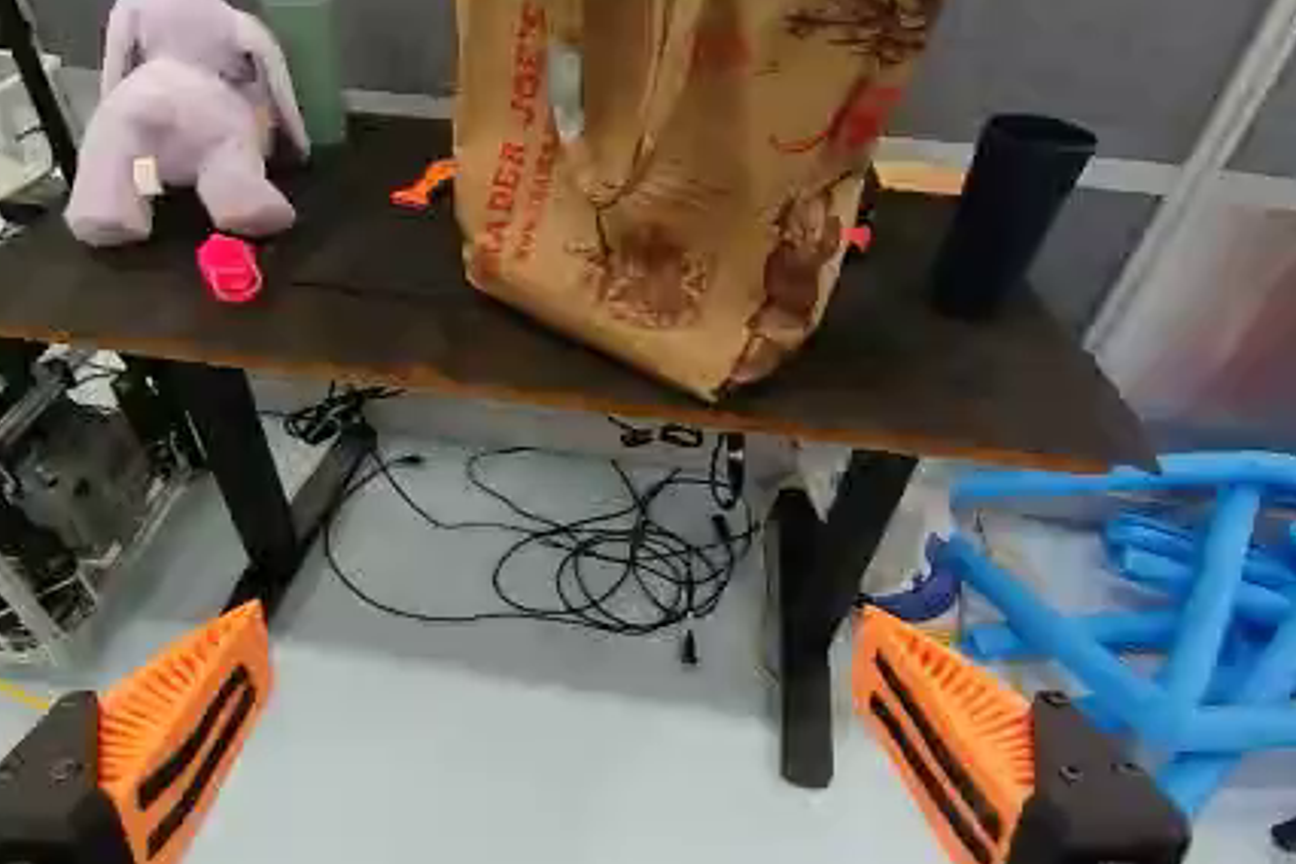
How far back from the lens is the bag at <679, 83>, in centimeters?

The bag at <679, 83> sits about 48.3 cm away.

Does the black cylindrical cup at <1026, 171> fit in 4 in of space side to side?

yes

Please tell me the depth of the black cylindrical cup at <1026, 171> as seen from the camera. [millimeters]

It's about 594 mm away.

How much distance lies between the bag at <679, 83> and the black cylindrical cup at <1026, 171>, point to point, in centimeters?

Somewhere around 32.3 cm.

